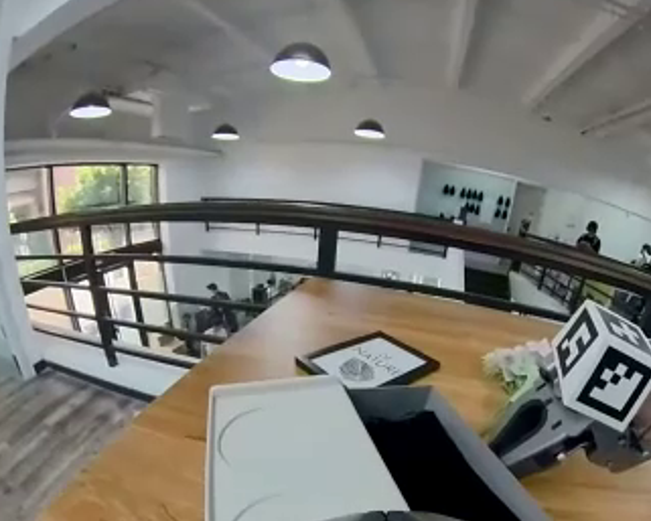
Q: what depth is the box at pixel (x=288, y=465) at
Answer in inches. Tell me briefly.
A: The box at pixel (x=288, y=465) has a depth from the camera of 8.1 inches.
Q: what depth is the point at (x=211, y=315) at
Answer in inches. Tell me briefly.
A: The point at (x=211, y=315) has a depth from the camera of 266.1 inches.
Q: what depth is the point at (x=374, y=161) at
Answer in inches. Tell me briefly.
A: The point at (x=374, y=161) has a depth from the camera of 247.4 inches.
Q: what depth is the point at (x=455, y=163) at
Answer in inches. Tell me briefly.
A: The point at (x=455, y=163) has a depth from the camera of 229.3 inches.
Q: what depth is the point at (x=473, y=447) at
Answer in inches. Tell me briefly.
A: The point at (x=473, y=447) has a depth from the camera of 9.9 inches.
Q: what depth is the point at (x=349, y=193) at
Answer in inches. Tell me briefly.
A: The point at (x=349, y=193) has a depth from the camera of 261.1 inches.
